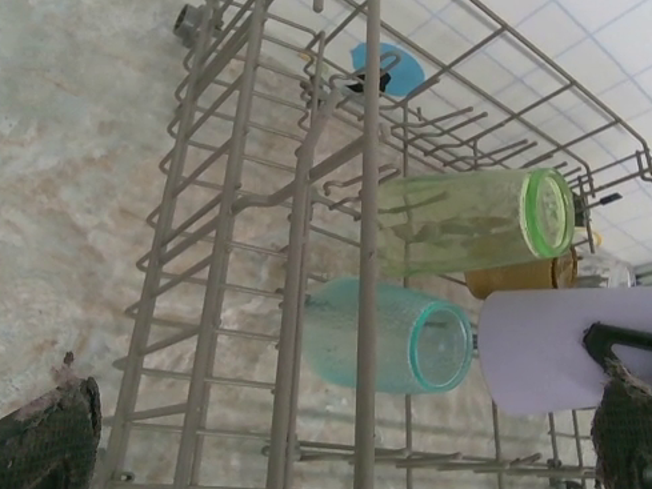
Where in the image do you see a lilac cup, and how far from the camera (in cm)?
(556, 351), 32.7 cm

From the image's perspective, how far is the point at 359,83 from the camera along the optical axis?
55.4cm

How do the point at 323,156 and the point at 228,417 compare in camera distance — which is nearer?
the point at 228,417

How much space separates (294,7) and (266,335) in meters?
0.308

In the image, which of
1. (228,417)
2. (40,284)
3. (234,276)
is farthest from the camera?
(234,276)

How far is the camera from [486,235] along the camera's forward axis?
34.7 cm

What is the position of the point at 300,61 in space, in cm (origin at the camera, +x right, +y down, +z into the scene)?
(-2.4, -17.7, 50.1)

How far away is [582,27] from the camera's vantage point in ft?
1.577

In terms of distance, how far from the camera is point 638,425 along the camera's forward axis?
0.271 ft

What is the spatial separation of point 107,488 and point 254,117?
0.295 metres

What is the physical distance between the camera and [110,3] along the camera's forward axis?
0.399 metres

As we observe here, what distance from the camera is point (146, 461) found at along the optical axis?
314 millimetres

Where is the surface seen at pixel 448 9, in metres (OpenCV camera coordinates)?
(0.115, -0.220, 0.478)

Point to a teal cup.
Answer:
(383, 333)

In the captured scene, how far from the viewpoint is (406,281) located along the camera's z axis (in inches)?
19.27

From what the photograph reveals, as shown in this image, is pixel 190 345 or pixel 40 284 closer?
pixel 40 284

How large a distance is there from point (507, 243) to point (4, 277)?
30.5 cm

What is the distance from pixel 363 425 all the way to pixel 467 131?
55.0 cm

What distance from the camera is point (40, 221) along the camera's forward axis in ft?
1.052
